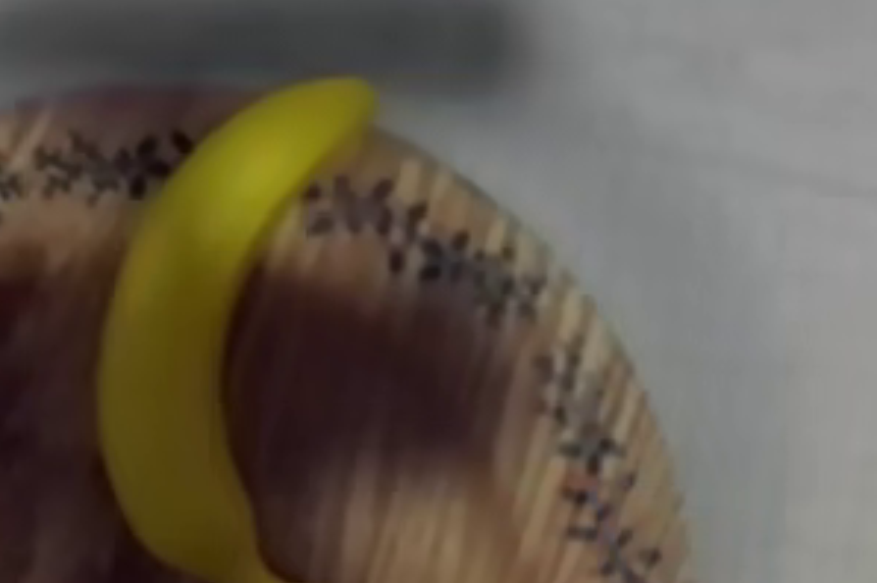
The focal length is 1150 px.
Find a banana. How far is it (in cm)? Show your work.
Location: (204, 228)
Edges: (188, 573), (255, 104)
Size in the image = sqrt((255 - 188)^2 + (573 - 104)^2) = 474 px
Real size: about 12.5 cm
Depth = focal length * real size / size in the image = 1150 * 12.5 / 474 = 30.3 cm
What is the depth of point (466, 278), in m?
0.311
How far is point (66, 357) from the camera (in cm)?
32.5
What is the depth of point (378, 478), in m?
0.321
